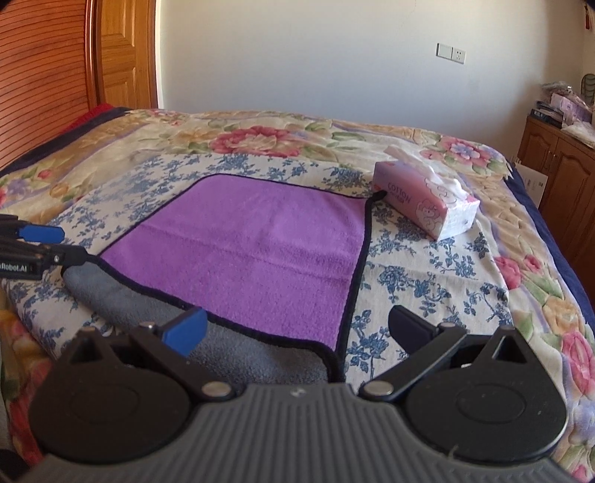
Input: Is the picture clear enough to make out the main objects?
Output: Yes, the main objects are easy to make out, though the image is a little soft.
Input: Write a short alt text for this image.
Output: Black robot grippers in front of a bed with floral covers, a two-tone cloth and a pink tissue box.
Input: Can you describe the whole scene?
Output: A bed with floral covers stands in a room with a plain pale wall, and a purple and grey cloth with black edging lies on it beside a pink tissue box. Black gripper parts are in the foreground, and another black device with a blue part reaches in from the left. Wooden furniture is visible on both sides of the room.
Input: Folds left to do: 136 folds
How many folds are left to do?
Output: There are 136 folds left to do.
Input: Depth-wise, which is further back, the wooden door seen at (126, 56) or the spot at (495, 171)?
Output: The wooden door seen at (126, 56)
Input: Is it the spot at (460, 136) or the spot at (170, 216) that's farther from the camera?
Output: The spot at (460, 136)
